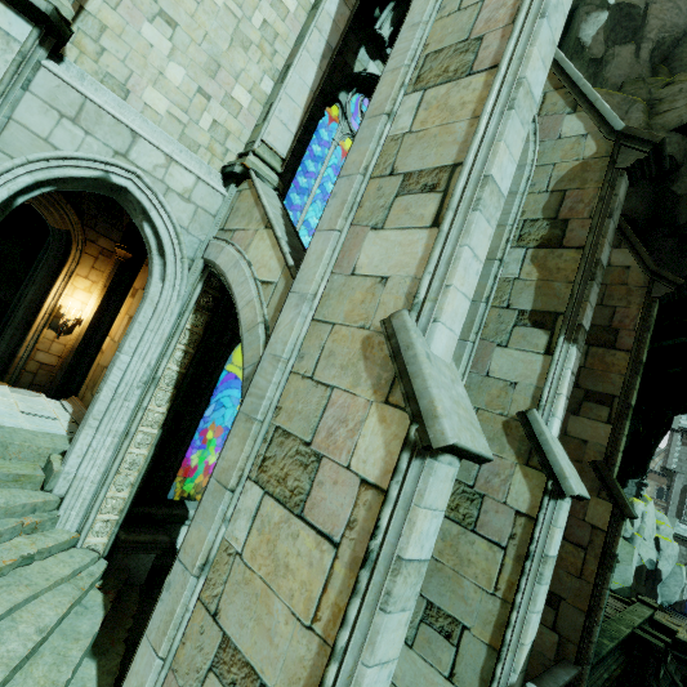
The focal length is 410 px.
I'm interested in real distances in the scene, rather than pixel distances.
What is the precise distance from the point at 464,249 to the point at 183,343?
215 inches

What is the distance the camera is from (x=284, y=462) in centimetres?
455

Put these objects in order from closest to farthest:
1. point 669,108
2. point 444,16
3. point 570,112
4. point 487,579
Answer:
1. point 444,16
2. point 487,579
3. point 570,112
4. point 669,108

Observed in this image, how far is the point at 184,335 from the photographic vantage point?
7544 millimetres

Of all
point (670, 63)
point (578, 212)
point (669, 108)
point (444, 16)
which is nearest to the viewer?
point (444, 16)

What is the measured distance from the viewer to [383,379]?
4.10 metres

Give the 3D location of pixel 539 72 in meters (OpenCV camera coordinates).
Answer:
(2.27, -3.15, 4.65)

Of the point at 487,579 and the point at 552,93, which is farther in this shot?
the point at 552,93

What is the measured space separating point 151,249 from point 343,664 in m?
6.68

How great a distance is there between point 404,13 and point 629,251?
30.7 feet

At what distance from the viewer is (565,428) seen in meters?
12.1

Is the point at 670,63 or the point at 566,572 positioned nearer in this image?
the point at 566,572

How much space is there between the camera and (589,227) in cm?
757

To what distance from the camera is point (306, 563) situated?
3953mm

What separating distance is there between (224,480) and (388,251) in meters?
3.28

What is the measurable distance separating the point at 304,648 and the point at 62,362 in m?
10.6

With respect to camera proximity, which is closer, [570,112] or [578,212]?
[578,212]

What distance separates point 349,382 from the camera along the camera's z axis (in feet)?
14.3

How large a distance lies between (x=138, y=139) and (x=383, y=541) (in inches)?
273

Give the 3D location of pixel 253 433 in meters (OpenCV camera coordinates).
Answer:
(-1.08, 1.05, 4.94)

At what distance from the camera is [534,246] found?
322 inches

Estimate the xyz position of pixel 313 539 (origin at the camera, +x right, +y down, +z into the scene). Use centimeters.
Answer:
(-29, 182, 399)

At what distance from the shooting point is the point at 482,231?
4.36 metres
